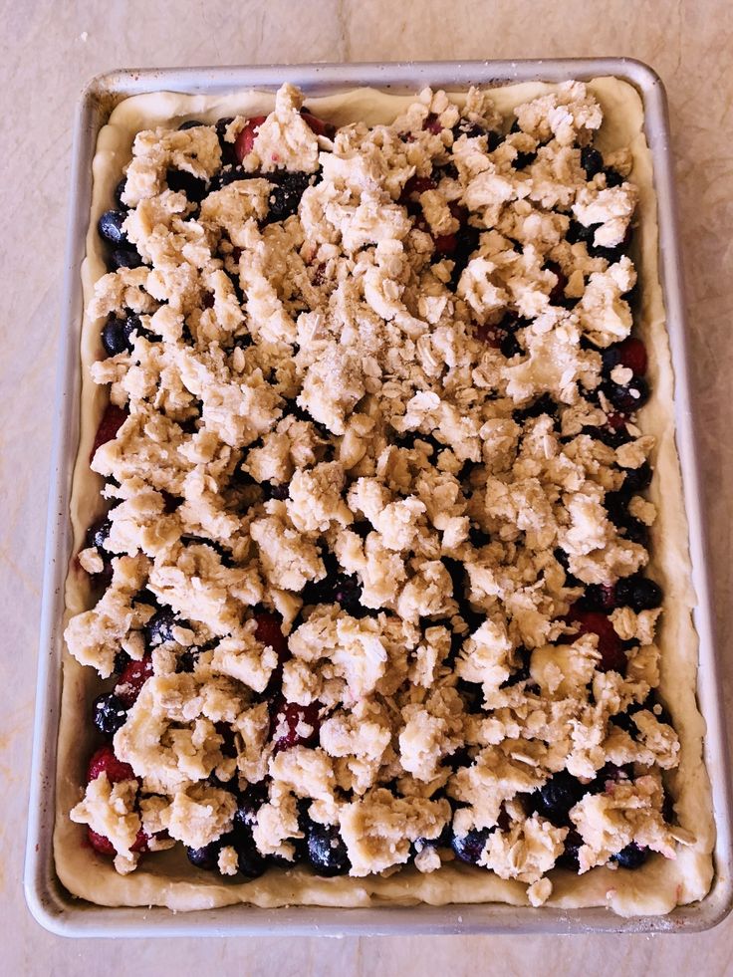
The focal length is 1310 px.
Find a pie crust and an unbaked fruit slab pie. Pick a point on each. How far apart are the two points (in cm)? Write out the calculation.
Pie crust: pixel (663, 567), depth ≈ 50.8 cm
Unbaked fruit slab pie: pixel (377, 514), depth ≈ 47.7 cm
Gap in the image plane ≈ 11.3 cm
Depth gap = 50.8 − 47.7 = 3.1 cm
Straight-line distance = √(gap in the image plane² + depth gap²) = √(11.3² + 3.1²) = 11.7 cm
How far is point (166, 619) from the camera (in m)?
0.486
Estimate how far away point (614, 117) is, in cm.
54.2
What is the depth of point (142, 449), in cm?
49.2
